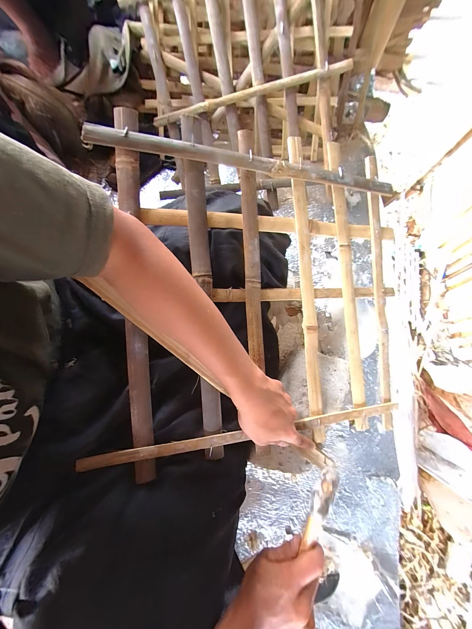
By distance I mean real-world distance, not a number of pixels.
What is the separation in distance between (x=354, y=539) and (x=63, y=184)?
688mm

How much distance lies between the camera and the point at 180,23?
522 millimetres

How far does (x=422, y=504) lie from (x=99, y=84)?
191.7 cm

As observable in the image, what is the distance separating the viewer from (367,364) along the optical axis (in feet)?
1.606

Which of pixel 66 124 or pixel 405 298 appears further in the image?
pixel 405 298

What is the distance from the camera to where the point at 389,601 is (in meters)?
0.383

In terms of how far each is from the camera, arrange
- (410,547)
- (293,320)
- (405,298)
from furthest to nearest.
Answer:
1. (405,298)
2. (410,547)
3. (293,320)

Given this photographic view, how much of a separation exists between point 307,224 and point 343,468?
48.7 cm

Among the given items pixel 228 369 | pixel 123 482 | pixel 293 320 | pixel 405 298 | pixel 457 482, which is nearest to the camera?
pixel 228 369

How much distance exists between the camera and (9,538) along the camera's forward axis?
0.814ft

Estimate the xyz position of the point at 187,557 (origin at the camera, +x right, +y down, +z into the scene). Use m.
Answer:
(-0.059, 0.298, 0.261)

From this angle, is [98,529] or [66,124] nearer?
[98,529]

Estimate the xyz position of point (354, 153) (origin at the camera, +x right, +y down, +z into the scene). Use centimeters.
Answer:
(37.3, -50.7, 67.2)

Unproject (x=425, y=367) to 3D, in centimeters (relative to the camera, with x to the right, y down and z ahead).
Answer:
(87.4, 24.5, 98.4)

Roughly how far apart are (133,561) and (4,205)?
38.2 centimetres

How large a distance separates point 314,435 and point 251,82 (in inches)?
30.88

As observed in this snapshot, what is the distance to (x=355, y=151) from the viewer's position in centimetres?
66.8

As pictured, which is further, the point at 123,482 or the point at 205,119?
the point at 205,119

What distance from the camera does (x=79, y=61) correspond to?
2.263ft

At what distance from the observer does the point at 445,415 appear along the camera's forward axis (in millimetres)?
822

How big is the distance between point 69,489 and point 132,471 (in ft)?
0.231

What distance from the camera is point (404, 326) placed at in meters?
1.038

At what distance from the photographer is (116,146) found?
285mm
